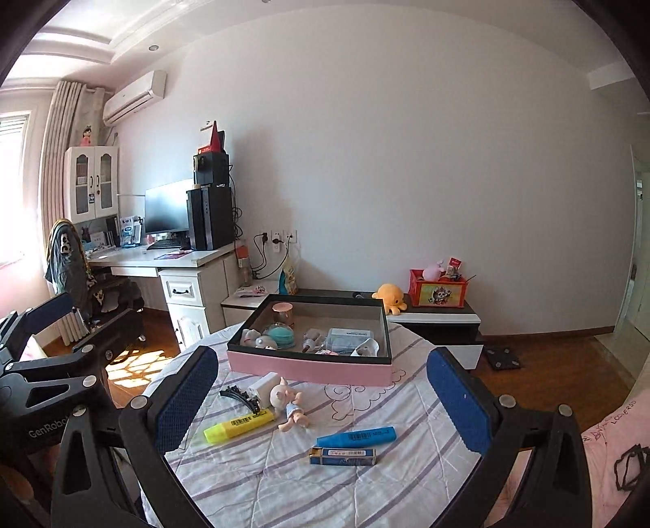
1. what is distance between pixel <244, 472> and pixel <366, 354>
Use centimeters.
~27.3 cm
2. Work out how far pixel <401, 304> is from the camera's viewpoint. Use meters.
~1.352 m
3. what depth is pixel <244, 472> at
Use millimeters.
~226 mm
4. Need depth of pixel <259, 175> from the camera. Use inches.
~60.3 in
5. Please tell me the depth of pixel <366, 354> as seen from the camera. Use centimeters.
~41.1 cm
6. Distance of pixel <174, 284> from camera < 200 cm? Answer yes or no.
yes
